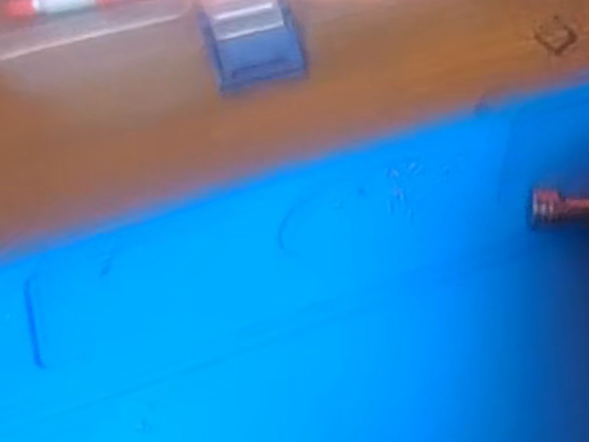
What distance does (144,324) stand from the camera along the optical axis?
209 millimetres

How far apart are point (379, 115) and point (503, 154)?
3.8 cm

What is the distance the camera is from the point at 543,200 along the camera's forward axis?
0.190 meters

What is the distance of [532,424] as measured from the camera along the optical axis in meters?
0.193

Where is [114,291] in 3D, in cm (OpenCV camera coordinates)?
(-4.5, 1.8, 21.3)

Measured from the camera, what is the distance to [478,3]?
23.1cm

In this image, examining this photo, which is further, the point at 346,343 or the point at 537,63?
the point at 537,63

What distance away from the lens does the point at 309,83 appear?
8.99 inches

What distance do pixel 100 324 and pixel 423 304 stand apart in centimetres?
8.3

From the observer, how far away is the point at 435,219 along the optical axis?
206 mm

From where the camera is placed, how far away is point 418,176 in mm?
211

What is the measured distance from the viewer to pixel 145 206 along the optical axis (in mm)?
223

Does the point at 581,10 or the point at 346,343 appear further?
the point at 581,10

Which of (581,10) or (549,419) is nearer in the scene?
(549,419)

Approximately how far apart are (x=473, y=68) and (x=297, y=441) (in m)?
0.117

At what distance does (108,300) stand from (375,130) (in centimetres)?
8.5

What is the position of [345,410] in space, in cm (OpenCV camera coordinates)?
(1.4, 4.8, 19.7)

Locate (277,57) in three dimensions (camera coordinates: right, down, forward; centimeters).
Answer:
(-0.4, -4.9, 22.9)

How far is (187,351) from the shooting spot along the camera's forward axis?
205 mm

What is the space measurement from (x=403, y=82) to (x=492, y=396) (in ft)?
0.308
